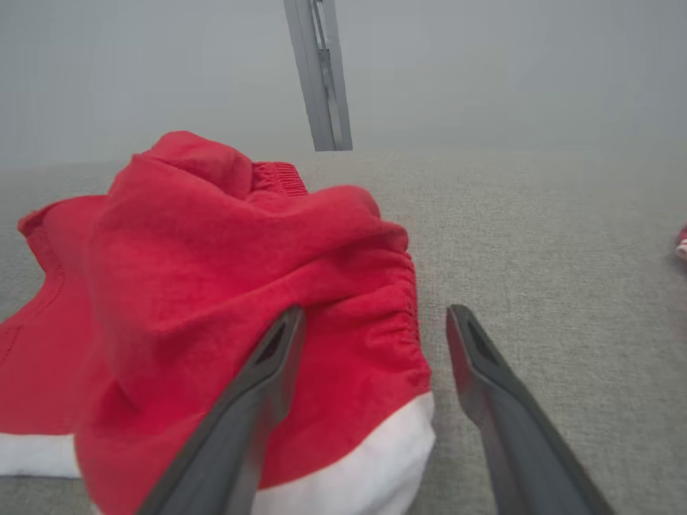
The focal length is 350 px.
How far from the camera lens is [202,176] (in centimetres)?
14.2

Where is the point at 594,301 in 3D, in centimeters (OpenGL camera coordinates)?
(11.8, -2.0, -15.7)

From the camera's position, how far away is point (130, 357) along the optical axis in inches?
4.13

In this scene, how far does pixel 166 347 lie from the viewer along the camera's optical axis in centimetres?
10.2

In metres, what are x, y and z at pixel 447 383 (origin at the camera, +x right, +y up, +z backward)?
(0.041, -0.050, -0.134)

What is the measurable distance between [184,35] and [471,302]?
2.189 feet

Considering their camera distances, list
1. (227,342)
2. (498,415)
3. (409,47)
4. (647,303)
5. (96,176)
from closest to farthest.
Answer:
(498,415)
(227,342)
(647,303)
(96,176)
(409,47)

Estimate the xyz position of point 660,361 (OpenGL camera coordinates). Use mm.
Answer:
(127, -42, -128)

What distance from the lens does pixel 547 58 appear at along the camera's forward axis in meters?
0.49

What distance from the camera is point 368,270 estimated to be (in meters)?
0.13

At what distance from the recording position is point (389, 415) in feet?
0.31

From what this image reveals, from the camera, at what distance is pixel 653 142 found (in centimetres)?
50.6

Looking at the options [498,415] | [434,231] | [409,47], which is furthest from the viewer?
[409,47]

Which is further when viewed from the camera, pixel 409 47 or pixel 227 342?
pixel 409 47

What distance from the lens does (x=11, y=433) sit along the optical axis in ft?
0.47

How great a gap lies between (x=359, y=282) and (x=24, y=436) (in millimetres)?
148

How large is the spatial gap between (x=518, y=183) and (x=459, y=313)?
205 mm

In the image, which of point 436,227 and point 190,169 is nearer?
point 190,169

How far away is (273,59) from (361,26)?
152 mm

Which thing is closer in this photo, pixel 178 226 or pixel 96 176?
pixel 178 226

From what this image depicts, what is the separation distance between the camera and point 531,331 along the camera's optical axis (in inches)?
5.84

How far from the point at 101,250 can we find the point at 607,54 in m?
0.62

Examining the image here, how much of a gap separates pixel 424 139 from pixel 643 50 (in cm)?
31.9
